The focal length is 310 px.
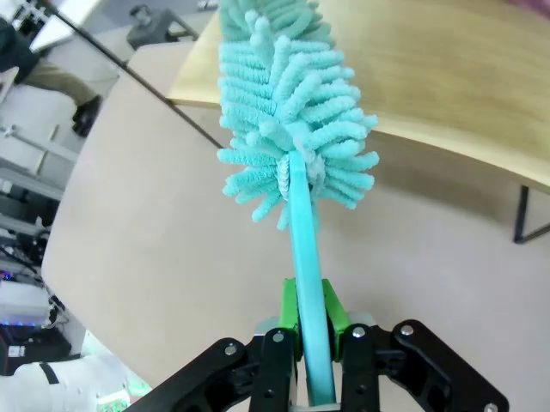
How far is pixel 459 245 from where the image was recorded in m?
0.301

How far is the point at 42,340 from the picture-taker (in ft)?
4.794

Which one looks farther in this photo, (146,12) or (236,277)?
(146,12)

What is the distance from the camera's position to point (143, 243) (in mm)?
459

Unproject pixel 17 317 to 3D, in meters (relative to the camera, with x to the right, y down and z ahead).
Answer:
(-1.573, 0.648, 1.431)

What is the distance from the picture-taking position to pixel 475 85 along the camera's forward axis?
0.585 feet

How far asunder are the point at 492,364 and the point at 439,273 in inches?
5.07

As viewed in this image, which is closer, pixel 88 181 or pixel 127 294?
pixel 127 294

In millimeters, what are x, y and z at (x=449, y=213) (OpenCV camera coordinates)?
(204, -1, 313)

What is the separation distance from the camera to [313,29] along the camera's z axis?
15.3cm

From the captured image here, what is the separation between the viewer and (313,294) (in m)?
0.113

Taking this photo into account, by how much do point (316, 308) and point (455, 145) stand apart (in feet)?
0.480

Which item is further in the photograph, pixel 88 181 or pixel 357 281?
pixel 88 181

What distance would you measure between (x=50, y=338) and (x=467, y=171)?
219.7 cm

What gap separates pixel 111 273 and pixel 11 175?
149.3 cm

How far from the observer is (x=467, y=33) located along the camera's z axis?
0.608 ft

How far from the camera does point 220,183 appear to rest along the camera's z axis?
0.431 m

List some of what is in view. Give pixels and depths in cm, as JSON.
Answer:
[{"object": "teal duster", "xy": [292, 112], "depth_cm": 13.4}]
